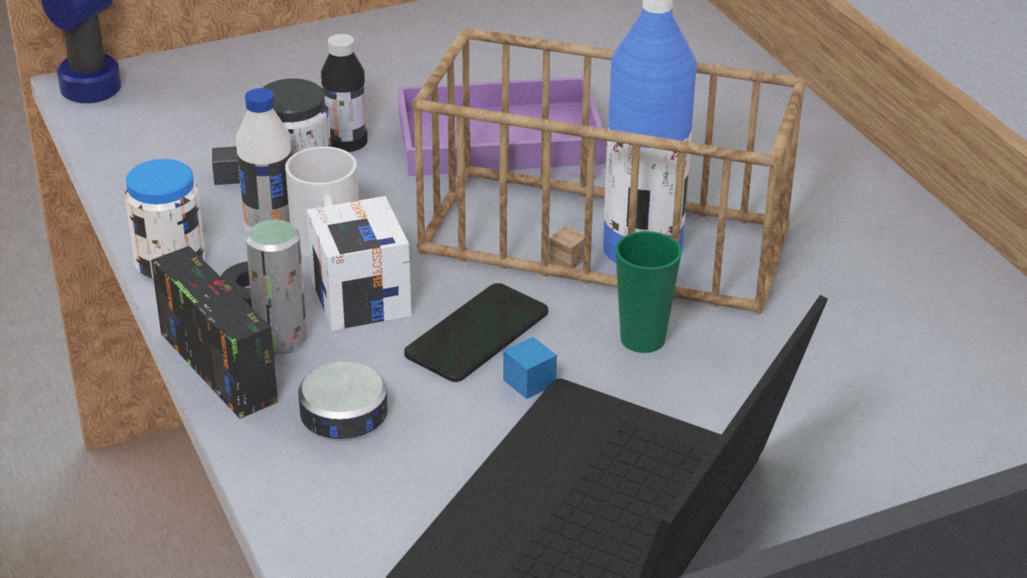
**Question:** How far into the scene is the can at (278, 282), counting from the camera? Use centimetres. Round it. Don't use digits.
**Answer:** One hundred seventy-seven centimetres.

**Question:** How far into the scene is the phone at (475, 332), counting from the camera? Use centimetres. Round it. Don't use digits.
**Answer:** One hundred eighty-four centimetres.

**Question:** How far into the scene is the surface at (306, 224), counting from the camera? Use centimetres. Round it. Don't use digits.
**Answer:** One hundred ninety-four centimetres.

**Question:** How far into the scene is the block at (225, 166), counting from the camera? Use centimetres. Round it. Don't use digits.
**Answer:** Two hundred six centimetres.

**Question:** How far into the scene is the surface at (172, 554), counting from the camera? Use centimetres. Round it. Don't use digits.
**Answer:** Two hundred forty-seven centimetres.

**Question:** How far into the scene is the surface at (254, 192), counting from the camera? Use centimetres. Round it. Don't use digits.
**Answer:** One hundred ninety-five centimetres.

**Question:** Is the surface at (582, 174) nearer to the camera than the surface at (589, 34), or the other way round?
**Answer:** The surface at (582, 174).

